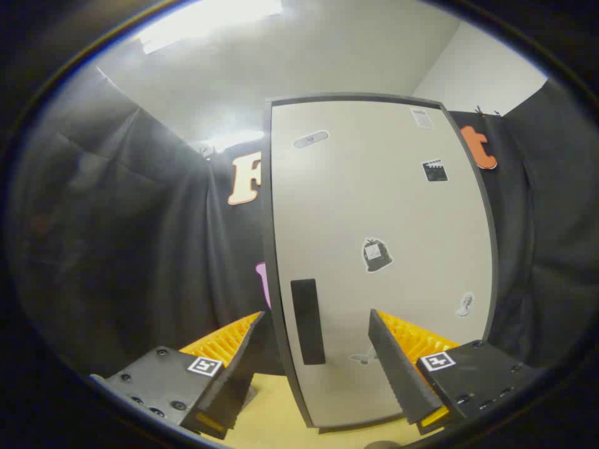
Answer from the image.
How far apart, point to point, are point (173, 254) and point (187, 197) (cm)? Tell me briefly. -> Just about 32.3 centimetres.
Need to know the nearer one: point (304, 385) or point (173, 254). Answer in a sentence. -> Point (304, 385) is closer to the camera.
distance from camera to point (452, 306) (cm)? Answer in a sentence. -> Point (452, 306) sits about 21.1 centimetres away.
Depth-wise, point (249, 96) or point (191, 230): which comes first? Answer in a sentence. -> I'd say point (191, 230).
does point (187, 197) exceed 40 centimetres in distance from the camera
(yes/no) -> yes
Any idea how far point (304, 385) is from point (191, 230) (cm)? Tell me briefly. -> Roughly 87.3 centimetres in a straight line.
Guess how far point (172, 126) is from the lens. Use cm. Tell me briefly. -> About 154.3 centimetres from the camera.
